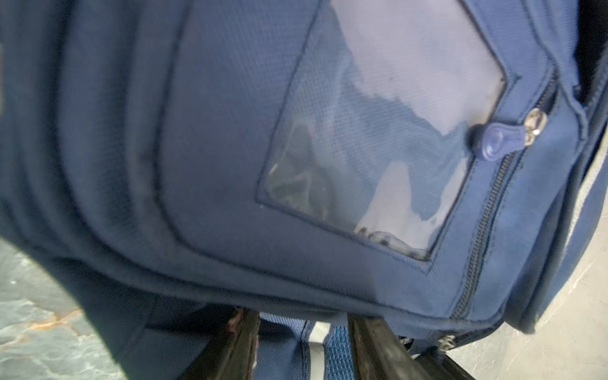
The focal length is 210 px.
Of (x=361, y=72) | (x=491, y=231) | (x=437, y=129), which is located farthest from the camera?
(x=491, y=231)

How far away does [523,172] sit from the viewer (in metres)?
0.131

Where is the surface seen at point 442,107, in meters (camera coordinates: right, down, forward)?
(0.063, -0.031, 0.095)

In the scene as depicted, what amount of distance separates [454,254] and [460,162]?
5.2 centimetres

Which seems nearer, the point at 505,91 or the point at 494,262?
the point at 505,91

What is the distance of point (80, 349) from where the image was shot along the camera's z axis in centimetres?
9.1

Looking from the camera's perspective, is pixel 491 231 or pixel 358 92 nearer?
pixel 358 92

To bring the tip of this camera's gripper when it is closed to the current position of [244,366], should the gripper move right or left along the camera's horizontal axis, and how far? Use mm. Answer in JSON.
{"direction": "left", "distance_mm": 20}

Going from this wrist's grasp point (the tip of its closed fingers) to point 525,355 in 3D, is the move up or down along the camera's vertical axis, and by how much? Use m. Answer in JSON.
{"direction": "down", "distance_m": 0.387}

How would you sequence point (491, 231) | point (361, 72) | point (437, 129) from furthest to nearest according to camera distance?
point (491, 231), point (437, 129), point (361, 72)

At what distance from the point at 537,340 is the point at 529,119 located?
794 millimetres

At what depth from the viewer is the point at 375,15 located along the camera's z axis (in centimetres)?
6.9

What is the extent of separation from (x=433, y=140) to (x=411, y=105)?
2.2 cm

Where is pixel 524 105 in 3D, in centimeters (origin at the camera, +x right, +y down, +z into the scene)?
(12.0, -3.8, 11.5)

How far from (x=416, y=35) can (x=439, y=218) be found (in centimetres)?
8.3

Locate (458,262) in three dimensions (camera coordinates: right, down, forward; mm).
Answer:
(94, 46, 128)

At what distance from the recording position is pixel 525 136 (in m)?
0.120

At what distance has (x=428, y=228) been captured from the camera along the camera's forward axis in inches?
4.40

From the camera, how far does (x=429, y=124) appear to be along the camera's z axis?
0.095 metres

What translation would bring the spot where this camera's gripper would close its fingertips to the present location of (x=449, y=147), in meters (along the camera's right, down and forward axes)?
(0.073, -0.066, 0.011)

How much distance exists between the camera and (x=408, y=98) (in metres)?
0.086

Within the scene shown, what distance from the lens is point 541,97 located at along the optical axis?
0.379 ft

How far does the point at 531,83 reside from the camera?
0.362 feet

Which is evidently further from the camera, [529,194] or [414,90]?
[529,194]

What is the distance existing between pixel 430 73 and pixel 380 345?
0.096m

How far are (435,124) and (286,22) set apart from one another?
3.05 inches

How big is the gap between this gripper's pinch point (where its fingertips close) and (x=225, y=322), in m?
0.033
